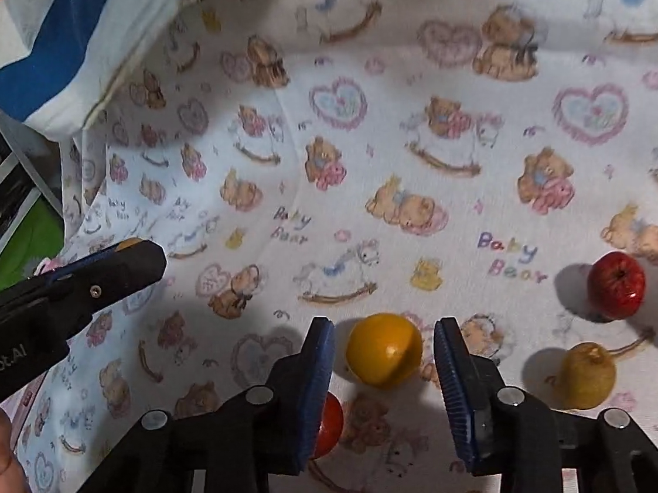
<question>How wide must the gripper open to fit around the small yellow-orange fruit seen at <384, 351>? No need to be exact. Tell me briefly.</question>
<answer>roughly 1 inch</answer>
<question>In this picture, how far from the camera is the small brownish pear? No need to be exact. Tell me briefly.</question>
<answer>4 inches or so.</answer>
<question>How far off is the red tomato-like fruit seen at <331, 425> from whoever took this picture? No need to be exact. Tell me briefly.</question>
<answer>5 inches or so.</answer>
